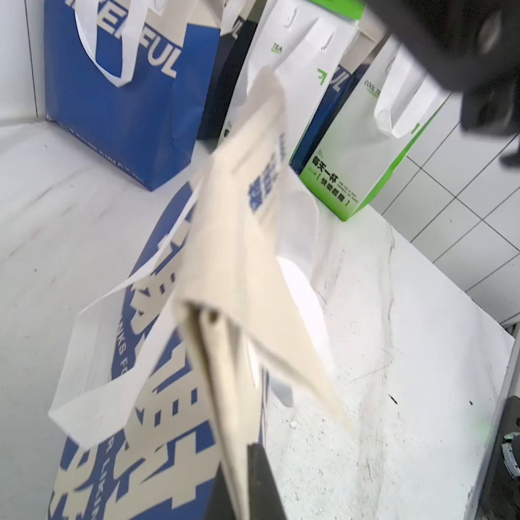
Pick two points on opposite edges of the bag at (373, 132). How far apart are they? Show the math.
Actual size ≈ 12.2 cm
Opposite edges: (340, 110), (405, 154)
Size in pixels = √((405 − 340)² + (154 − 110)²) = 78 px
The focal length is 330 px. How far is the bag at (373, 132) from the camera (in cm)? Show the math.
Distance = focal length × actual size ÷ size in pixels = 330 × 12.2 ÷ 78 = 51.6 cm
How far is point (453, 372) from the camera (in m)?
0.481
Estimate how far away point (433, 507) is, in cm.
34.9
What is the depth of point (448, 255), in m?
0.662
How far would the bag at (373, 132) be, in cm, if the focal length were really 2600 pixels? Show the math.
Distance = focal length × actual size ÷ size in pixels = 2600 × 12.2 ÷ 78 = 406.7 cm
